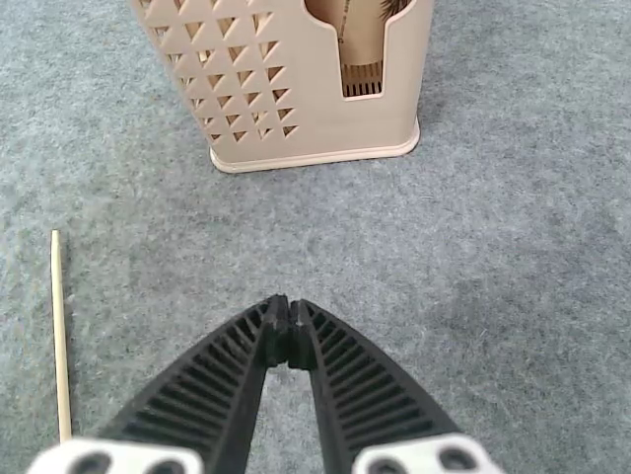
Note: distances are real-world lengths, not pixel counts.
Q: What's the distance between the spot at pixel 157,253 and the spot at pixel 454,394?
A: In the real scene, the spot at pixel 157,253 and the spot at pixel 454,394 are separated by 19.5 centimeters, point to point.
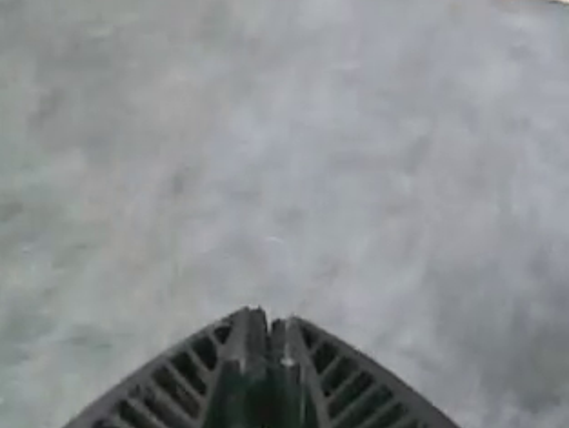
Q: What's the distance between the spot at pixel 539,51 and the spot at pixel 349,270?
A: In the real scene, the spot at pixel 539,51 and the spot at pixel 349,270 are separated by 9.1 centimeters, point to point.
